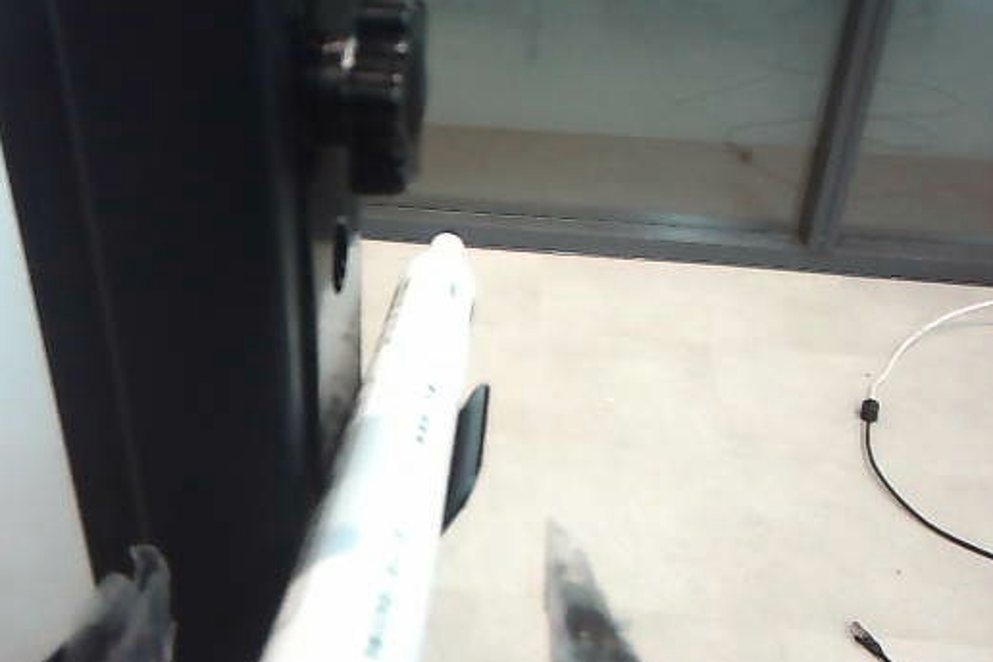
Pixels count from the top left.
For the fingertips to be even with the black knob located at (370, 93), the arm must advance 2.1 cm.
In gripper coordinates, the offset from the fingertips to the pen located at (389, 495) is 0.3 cm to the right, 0.4 cm up and 0.9 cm forward.
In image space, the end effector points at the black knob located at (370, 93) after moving up.
